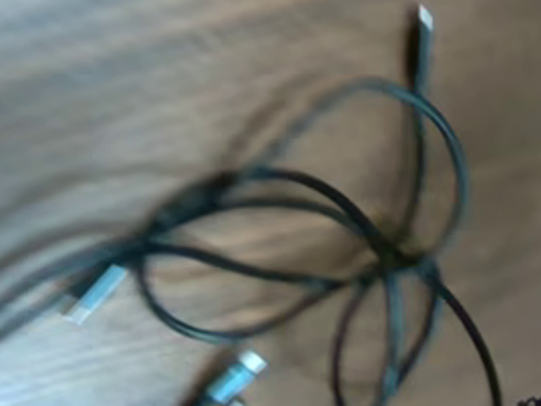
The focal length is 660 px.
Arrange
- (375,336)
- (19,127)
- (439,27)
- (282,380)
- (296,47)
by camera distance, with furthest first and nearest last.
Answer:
(375,336)
(282,380)
(439,27)
(296,47)
(19,127)

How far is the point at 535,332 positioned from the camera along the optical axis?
1.418ft

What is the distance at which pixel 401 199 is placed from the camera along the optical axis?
13.17 inches

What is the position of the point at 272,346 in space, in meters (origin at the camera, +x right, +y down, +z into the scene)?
(0.000, 0.070, 0.323)

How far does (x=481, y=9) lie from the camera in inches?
12.61

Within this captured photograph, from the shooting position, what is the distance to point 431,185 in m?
0.342

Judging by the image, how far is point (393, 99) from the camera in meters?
0.310

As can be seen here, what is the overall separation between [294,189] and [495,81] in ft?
0.413

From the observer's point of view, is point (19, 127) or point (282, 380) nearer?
point (19, 127)

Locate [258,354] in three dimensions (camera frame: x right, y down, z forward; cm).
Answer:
(-0.6, 7.3, 32.0)

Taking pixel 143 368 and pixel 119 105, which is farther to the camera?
pixel 143 368

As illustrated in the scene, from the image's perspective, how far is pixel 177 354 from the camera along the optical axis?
295mm

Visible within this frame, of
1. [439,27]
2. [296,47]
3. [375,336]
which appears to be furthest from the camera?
[375,336]

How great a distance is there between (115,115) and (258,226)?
0.085 m

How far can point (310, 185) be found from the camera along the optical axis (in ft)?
0.992

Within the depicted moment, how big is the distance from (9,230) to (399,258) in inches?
7.77

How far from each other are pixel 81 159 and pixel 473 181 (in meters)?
0.212

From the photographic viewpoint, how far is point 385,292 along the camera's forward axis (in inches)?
13.80

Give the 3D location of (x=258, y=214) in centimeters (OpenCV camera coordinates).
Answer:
(-0.6, 0.5, 29.3)

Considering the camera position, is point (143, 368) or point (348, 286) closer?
point (143, 368)

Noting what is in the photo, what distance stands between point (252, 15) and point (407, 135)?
0.105 meters

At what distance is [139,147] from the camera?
0.253 meters

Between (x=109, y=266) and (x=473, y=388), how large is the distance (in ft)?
0.858
